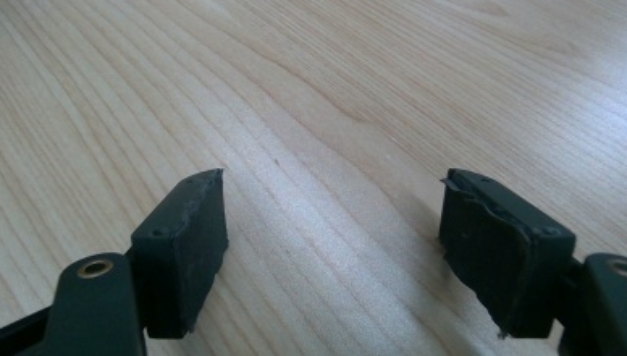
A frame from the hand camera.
- Of pixel x=206, y=31 and pixel x=164, y=194, which has the smaller depth?
- Pixel x=164, y=194.
- Estimate the camera's range to pixel x=454, y=177. (Unit: m)
- The camera is 0.088 m from pixel x=454, y=177.
- What's the as-the-crow-flies distance from pixel x=454, y=177 to pixel x=36, y=220 (m)?
- That's roughly 0.124 m.
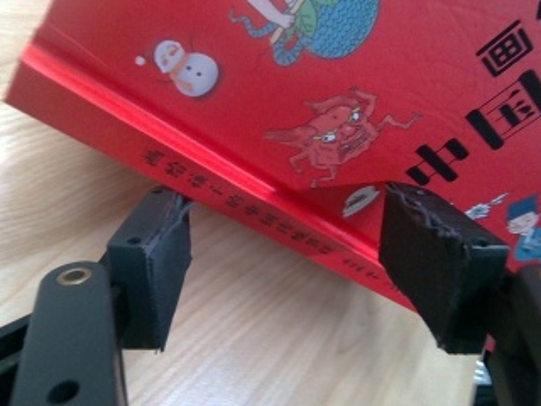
- Of pixel x=305, y=32 and pixel x=516, y=132, which has the smaller depth?
- Pixel x=305, y=32.
- Estimate the camera's range to pixel x=200, y=227. (Unit: m)
- The camera is 0.189 m from pixel x=200, y=227.
- What's the as-the-crow-flies distance from pixel x=462, y=222 to pixel x=7, y=190 (m)?
- That's roughly 0.152 m.
